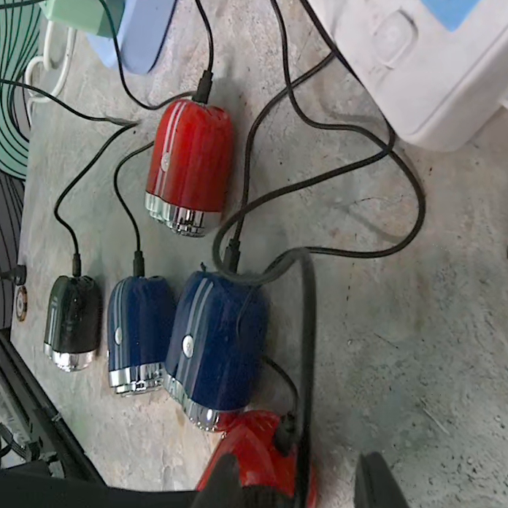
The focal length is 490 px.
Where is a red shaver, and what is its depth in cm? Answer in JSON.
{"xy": [191, 158], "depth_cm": 26.7}
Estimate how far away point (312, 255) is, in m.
0.224
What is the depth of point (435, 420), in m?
0.175
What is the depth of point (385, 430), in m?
0.189
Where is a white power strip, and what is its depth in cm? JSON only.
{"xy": [449, 18], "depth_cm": 15.1}
